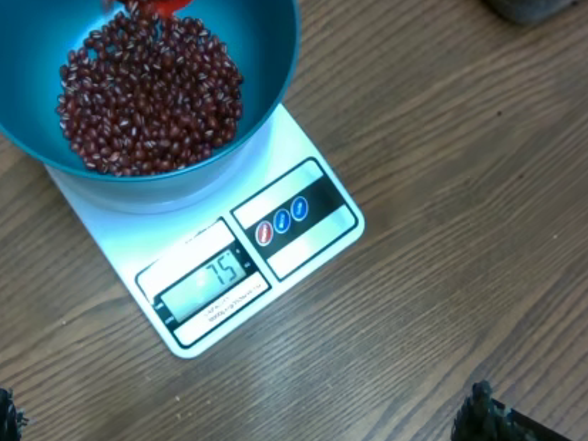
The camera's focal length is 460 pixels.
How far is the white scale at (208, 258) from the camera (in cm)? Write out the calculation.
Physical size ≈ 15.3 cm
Opposite edges: (114, 268), (307, 135)
Apparent size = √((307 - 114)² + (268 - 135)²) = 234 px
Distance from the camera = focal length · physical size / apparent size = 460 · 15.3 / 234 = 30.1 cm
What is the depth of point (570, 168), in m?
0.34
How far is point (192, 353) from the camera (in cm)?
28.7
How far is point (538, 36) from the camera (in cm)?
36.3
